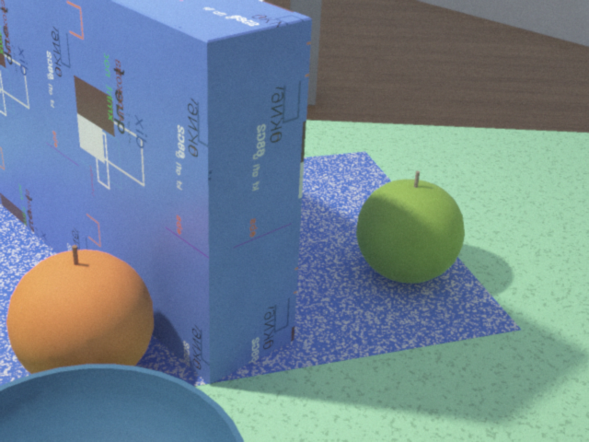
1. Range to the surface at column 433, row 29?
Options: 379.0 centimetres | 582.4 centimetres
379.0 centimetres
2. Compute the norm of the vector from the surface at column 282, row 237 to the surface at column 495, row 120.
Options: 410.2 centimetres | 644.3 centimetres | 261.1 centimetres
261.1 centimetres
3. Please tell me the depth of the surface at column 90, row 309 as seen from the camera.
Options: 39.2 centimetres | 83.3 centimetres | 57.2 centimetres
39.2 centimetres
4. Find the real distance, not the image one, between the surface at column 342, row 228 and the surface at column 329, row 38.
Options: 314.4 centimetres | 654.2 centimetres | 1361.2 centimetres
314.4 centimetres
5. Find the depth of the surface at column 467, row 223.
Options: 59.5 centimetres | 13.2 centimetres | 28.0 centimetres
59.5 centimetres
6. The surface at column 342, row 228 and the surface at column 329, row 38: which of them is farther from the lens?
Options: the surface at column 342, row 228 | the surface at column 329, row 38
the surface at column 329, row 38
